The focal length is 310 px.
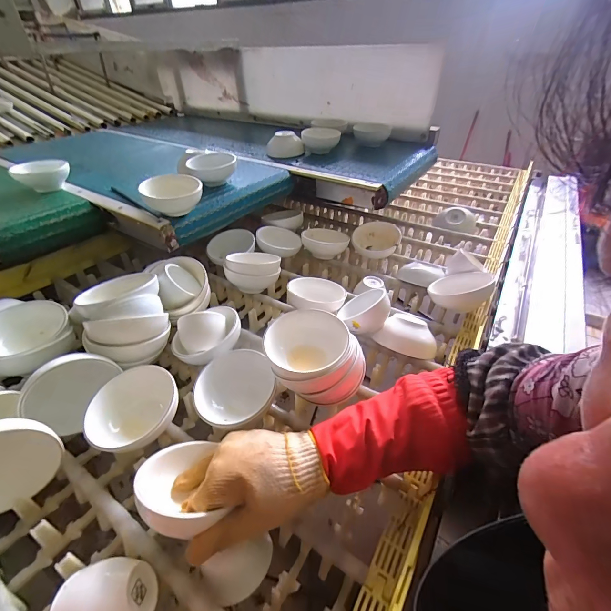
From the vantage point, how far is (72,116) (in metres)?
1.295

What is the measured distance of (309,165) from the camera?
2.817ft

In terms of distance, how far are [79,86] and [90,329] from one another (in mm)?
1794

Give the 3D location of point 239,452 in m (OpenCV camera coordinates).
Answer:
(-0.068, 0.150, 0.321)

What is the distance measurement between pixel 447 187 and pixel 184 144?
36.41 inches

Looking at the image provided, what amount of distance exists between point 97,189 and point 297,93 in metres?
0.861

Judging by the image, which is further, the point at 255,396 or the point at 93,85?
the point at 93,85

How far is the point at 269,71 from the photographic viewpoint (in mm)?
1171

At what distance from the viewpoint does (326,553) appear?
32.9 cm

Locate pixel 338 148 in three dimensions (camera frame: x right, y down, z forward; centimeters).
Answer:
(9.7, -45.8, 92.0)

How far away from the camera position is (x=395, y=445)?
321mm

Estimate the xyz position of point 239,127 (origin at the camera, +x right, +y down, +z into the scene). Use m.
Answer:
(-0.281, -0.763, 1.348)

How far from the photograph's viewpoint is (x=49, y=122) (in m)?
1.241

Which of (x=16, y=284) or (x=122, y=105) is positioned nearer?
(x=16, y=284)

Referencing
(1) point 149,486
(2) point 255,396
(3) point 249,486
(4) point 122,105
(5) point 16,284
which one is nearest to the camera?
(3) point 249,486

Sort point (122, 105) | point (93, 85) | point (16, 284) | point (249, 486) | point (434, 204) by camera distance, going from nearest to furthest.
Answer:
point (249, 486) < point (16, 284) < point (434, 204) < point (122, 105) < point (93, 85)

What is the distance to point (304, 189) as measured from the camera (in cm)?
86.4

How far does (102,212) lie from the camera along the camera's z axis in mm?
717

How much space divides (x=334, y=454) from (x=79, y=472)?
12.66 inches

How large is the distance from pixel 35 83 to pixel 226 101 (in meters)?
0.987

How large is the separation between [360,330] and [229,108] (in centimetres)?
126.5

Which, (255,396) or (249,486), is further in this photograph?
(255,396)

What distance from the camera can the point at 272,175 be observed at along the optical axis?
0.815 meters
